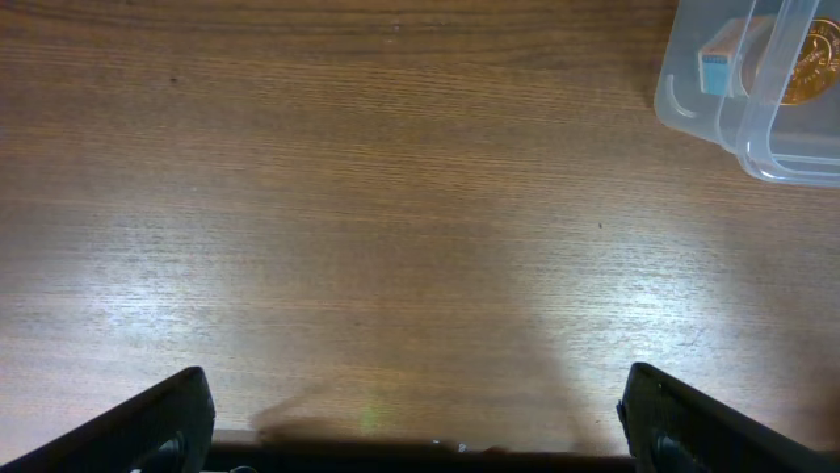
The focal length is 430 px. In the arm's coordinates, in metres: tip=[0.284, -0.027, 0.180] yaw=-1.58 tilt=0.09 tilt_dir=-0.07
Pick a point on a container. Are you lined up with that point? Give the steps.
Container: pixel (780, 137)
Spot straight below the gripper: (419, 183)
Gap right in the picture ~ 0.223 m
Gap up in the picture ~ 0.033 m
Picture right, in the arm's axes = (cos(yaw), sin(yaw)) = (cos(-1.58), sin(-1.58)) = (-0.009, -1.000)
Picture up, in the arm's axes = (-sin(yaw), cos(yaw)) = (1.000, -0.009)
Move = gap right * picture right + gap up * picture up = 0.223 * (-0.009, -1.000) + 0.033 * (1.000, -0.009) = (0.031, -0.223) m
Goal = tip + move = (0.284, -0.027) + (0.031, -0.223) = (0.315, -0.250) m
Distance to move = sqrt(0.031**2 + (-0.223)**2) = 0.225 m
Lined up (within 0.02 m)? 0.225 >= 0.02, so no
